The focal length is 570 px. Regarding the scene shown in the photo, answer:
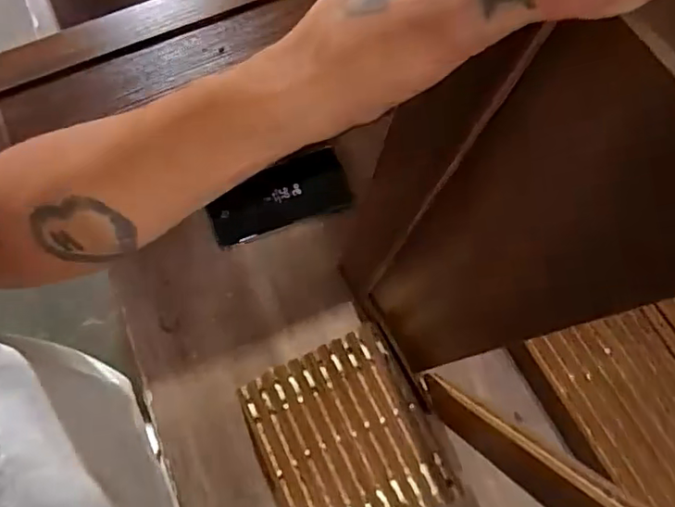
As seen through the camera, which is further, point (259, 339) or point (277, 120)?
point (259, 339)

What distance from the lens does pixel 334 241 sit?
0.65 metres

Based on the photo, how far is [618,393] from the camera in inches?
23.47

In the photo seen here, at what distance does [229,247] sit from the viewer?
2.102 ft

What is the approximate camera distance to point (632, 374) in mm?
600

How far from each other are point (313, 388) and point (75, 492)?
0.952 feet

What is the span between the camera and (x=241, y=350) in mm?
613

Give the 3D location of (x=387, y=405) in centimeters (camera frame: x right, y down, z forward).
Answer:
(4.5, 14.5, 57.9)

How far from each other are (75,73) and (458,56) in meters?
0.51

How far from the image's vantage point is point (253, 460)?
58.6 cm

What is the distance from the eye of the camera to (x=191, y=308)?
62.1 centimetres

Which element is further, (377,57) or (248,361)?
(248,361)

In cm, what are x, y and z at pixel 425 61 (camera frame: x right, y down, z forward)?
(2.7, -6.0, 17.7)

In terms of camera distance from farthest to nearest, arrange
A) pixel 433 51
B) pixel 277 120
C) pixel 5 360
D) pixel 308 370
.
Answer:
pixel 308 370
pixel 5 360
pixel 277 120
pixel 433 51

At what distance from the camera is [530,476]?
16.80 inches

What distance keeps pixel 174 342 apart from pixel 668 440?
48.9 cm

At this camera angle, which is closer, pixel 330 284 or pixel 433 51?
pixel 433 51

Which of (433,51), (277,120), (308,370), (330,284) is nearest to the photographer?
(433,51)

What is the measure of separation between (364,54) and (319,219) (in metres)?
0.47

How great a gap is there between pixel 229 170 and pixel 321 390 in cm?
36.7

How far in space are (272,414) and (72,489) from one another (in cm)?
27.2

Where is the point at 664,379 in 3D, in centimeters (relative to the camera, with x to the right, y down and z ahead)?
(31.3, 11.9, 60.2)

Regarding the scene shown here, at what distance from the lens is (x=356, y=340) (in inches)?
23.39
